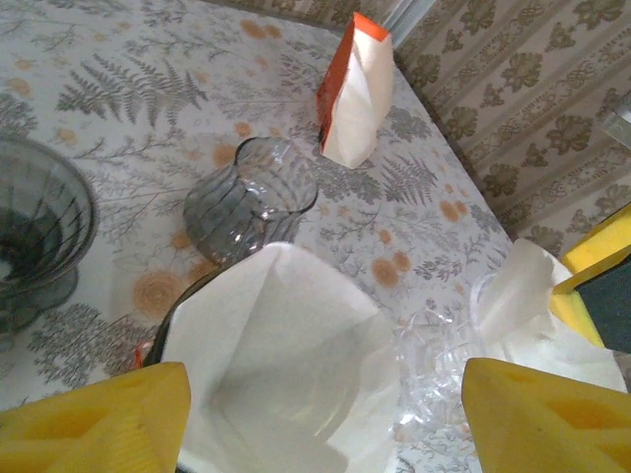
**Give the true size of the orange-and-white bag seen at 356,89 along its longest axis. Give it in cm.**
17.8 cm

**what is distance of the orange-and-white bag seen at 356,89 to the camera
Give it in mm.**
461 mm

